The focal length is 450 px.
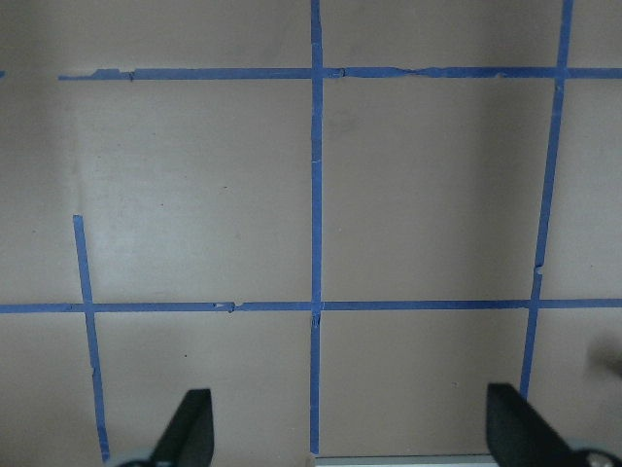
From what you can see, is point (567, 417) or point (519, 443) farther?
point (567, 417)

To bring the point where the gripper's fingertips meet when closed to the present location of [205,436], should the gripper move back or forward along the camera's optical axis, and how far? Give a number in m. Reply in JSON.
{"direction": "back", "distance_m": 0.023}

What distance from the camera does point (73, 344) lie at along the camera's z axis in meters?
0.502

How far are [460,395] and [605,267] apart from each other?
0.214 meters

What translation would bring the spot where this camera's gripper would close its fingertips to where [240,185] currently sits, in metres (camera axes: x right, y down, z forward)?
(-0.086, -0.107, 0.302)

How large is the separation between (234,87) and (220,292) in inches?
8.40

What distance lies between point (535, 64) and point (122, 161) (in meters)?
0.419

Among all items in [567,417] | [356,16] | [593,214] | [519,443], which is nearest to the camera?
[519,443]

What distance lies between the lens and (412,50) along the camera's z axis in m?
0.435

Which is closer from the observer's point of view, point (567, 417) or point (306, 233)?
point (306, 233)

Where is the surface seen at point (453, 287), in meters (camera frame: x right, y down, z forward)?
(0.152, 0.059, 0.491)

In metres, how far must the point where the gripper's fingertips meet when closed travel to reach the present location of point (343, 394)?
0.383

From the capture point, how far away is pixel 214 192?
1.523 feet

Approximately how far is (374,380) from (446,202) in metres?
0.217

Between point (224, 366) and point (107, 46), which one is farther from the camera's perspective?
point (224, 366)

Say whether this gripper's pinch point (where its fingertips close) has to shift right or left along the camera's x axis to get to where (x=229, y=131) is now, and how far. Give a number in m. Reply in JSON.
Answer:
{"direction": "left", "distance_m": 0.095}

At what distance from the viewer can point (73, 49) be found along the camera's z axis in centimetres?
43.0

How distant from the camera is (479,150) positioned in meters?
0.457

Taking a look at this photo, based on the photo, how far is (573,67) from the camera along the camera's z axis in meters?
0.440

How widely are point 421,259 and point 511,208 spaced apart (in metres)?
0.107

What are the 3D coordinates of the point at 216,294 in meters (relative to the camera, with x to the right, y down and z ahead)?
(-0.105, 0.066, 0.490)

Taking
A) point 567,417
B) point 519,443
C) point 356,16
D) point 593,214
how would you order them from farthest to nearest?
point 567,417 → point 593,214 → point 356,16 → point 519,443

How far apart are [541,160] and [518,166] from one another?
0.96 inches

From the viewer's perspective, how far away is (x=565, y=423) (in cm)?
53.3

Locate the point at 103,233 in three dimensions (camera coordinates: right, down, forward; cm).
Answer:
(-21.9, -0.1, 47.2)

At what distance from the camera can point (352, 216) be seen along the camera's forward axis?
0.471 meters

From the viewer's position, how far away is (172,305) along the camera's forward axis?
0.492 meters
